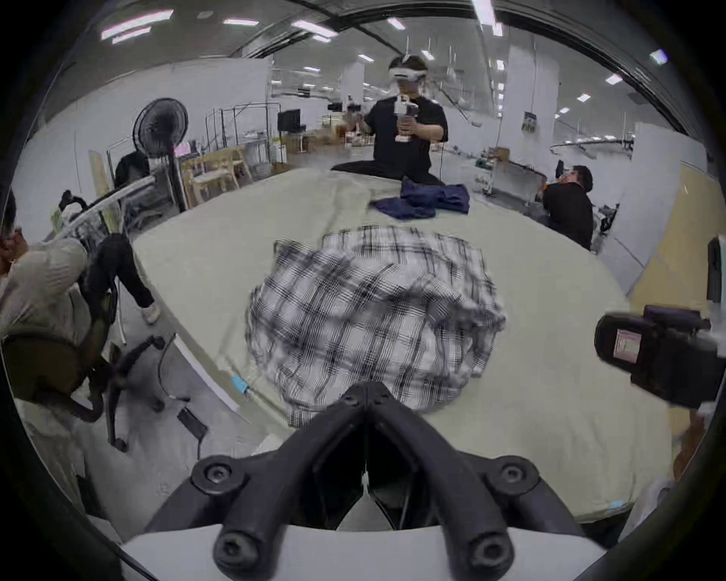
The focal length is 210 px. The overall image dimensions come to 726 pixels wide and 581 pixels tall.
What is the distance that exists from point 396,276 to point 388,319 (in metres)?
0.041

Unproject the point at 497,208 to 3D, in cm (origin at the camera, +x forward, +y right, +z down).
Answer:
(87.0, 66.0, -40.7)

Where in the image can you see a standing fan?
[159, 125]

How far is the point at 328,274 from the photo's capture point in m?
0.203

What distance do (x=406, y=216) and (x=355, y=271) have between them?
51.1 cm

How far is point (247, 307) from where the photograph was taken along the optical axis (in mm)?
319

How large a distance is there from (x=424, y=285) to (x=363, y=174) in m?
1.166

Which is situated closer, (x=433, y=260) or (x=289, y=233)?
(x=433, y=260)

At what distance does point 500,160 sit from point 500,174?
34.0cm

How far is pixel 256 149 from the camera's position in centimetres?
366.9

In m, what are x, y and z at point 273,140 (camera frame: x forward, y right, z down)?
(3.685, -1.975, -3.309)

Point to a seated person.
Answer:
(38, 282)

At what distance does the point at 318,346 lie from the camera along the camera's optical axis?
7.96 inches

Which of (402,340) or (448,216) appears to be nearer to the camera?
(402,340)

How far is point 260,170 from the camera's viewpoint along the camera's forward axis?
125.14 inches

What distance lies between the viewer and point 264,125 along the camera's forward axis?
3409mm

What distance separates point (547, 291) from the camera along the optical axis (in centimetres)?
41.0

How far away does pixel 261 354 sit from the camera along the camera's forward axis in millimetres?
223

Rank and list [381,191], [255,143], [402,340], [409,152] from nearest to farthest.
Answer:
[402,340] < [381,191] < [409,152] < [255,143]
